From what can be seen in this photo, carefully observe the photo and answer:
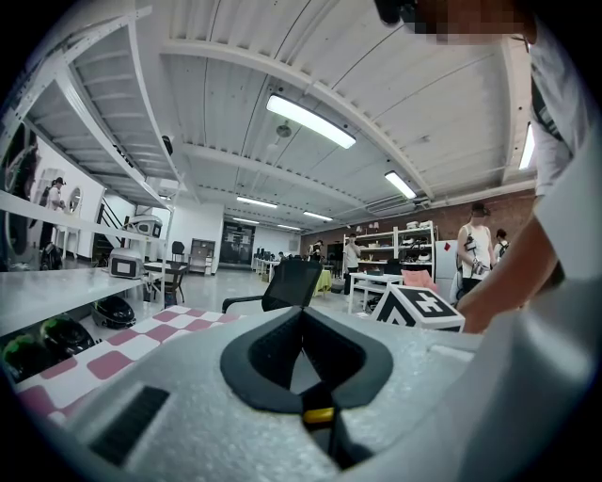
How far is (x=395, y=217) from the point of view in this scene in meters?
4.09

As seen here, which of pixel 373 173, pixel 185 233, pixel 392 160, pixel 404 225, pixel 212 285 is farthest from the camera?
pixel 185 233

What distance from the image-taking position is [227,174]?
3.23 m

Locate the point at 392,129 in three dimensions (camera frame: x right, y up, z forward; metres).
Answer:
(1.369, 1.654, 1.603)

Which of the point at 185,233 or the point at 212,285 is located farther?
the point at 185,233

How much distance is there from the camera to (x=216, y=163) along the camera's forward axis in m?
2.75

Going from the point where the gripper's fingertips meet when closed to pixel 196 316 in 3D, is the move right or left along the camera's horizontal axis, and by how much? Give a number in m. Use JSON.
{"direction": "left", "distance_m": 0.363}

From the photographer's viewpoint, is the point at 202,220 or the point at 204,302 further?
the point at 202,220

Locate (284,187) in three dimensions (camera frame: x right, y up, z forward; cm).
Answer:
(-46.6, 140.1, 372.2)

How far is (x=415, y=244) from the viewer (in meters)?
3.12

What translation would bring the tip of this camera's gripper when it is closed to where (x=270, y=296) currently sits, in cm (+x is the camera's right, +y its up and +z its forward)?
(-26.8, -42.0, 100.9)

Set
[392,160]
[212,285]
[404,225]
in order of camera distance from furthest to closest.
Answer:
[404,225] → [212,285] → [392,160]

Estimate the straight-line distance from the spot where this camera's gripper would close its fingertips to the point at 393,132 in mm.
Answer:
2686

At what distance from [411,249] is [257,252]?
494.5 cm

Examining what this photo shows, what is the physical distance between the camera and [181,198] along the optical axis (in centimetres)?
422.8

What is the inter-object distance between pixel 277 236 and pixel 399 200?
4.21m

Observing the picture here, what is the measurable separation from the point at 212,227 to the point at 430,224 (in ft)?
22.25

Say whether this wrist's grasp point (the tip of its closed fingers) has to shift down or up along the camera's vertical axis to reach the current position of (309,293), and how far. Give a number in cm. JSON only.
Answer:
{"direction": "down", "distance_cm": 31.0}

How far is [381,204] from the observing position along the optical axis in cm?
395.3

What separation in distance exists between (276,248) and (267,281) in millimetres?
1239

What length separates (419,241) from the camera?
3.10m

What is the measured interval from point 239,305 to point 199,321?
8.480 ft

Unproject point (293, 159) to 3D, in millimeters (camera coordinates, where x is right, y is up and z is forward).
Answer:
(-157, 1622, 2667)

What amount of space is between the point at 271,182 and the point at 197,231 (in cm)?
345.1

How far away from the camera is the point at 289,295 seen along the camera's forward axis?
1.00 meters

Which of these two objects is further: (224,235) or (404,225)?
(224,235)

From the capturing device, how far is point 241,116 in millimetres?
1624
